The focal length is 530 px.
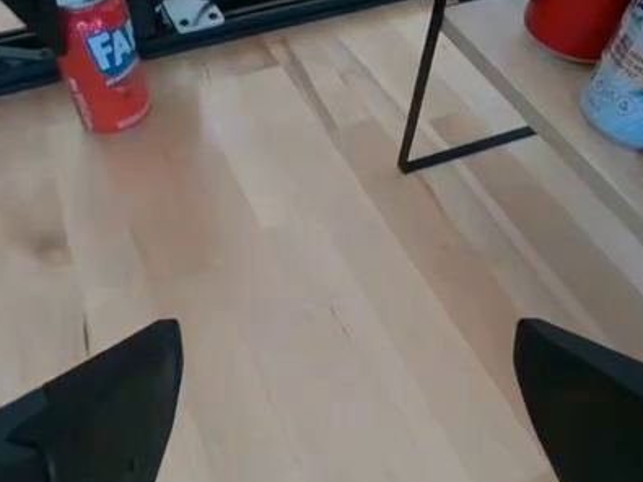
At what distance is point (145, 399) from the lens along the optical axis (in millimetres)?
83

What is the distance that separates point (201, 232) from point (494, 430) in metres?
0.25

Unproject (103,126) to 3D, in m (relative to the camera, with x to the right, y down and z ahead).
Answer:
(-0.190, -0.100, 0.458)

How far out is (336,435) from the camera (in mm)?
321

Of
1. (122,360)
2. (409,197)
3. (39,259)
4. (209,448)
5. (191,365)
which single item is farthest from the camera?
(409,197)

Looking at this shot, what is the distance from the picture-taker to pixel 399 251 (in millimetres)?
406

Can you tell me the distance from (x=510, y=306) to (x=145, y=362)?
34.1 cm

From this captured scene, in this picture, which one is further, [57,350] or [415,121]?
[415,121]

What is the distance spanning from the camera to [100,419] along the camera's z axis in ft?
0.22

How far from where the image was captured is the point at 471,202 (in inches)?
17.24

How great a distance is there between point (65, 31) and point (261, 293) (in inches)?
9.52

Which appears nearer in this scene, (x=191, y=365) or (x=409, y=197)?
(x=191, y=365)

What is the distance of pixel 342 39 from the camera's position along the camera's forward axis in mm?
565

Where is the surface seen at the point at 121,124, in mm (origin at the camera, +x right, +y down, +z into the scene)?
(-175, -102, 460)

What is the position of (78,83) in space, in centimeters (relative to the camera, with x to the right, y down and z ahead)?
(-19.6, -12.7, 42.4)

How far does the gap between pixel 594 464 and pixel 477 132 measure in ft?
1.44

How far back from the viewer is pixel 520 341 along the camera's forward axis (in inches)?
4.20

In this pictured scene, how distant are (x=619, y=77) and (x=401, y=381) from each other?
0.21 meters

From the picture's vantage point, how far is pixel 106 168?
441 millimetres

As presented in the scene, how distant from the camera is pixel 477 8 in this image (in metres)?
0.34

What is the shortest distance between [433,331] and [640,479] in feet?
0.97

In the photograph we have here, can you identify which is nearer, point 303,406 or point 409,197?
point 303,406

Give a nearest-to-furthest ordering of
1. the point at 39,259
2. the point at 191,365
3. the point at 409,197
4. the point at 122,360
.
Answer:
the point at 122,360 < the point at 191,365 < the point at 39,259 < the point at 409,197
